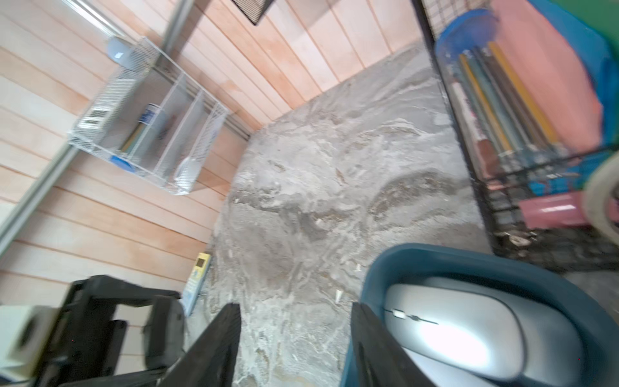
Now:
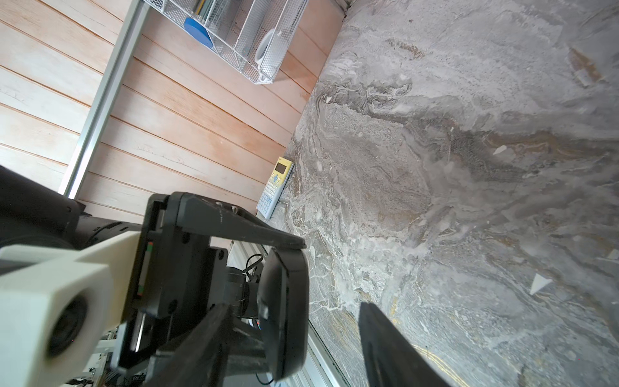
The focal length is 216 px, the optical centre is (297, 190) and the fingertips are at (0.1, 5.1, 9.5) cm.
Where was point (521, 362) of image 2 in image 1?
[337, 352]
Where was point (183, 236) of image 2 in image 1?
[93, 305]
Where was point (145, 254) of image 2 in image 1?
[60, 322]
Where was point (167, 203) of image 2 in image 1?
[84, 284]
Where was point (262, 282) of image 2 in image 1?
[151, 321]
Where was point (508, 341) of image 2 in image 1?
[331, 341]
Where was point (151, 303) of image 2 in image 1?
[61, 353]
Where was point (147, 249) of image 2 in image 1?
[63, 317]
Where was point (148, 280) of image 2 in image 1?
[61, 338]
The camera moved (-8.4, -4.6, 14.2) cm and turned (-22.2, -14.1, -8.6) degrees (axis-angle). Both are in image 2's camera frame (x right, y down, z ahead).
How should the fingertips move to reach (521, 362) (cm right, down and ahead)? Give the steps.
Match in image 1: (337, 352)
Lens distortion: small
With the camera's turn undone = (337, 352) rotated by (22.2, 14.1, 8.6) degrees = (366, 259)
Disparity in x = 366 - 521 = -155 px
Pixels from centre = 366 - 297 = 69 px
Depth = (focal length * move right - pixels from centre * move ahead) / disparity = (216 * (-8.4) - 69 * 14.2) / (-155) = (-1814.4 - 979.8) / (-155) = -2794.2 / (-155) = 18.0 cm
Right of the camera: about 18.7 cm
Down from the camera: about 13.4 cm
Offset = (right, down, depth) - fingertips = (18.7, 13.4, 18.0) - (0.1, 5.1, 9.5) = (18.6, 8.3, 8.5) cm
Between the fingers? no
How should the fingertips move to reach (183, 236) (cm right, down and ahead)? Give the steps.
Match in image 1: (93, 305)
Lens distortion: small, but non-square pixels can throw off triangulation
Depth by eye: about 13.9 cm
Right of the camera: about -7.3 cm
Down from the camera: about 2.8 cm
Offset = (right, down, depth) - fingertips = (-7.3, 2.8, 13.9) - (0.1, 5.1, 9.5) = (-7.4, -2.3, 4.4) cm
Between the fingers? no
